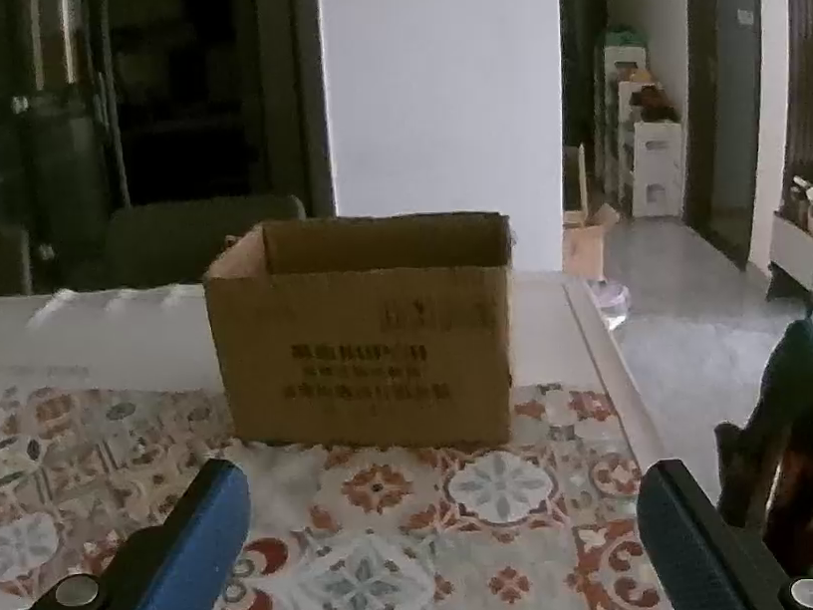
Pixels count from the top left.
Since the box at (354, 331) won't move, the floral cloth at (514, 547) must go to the left in the image to meet it.
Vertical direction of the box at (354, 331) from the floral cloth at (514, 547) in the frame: up
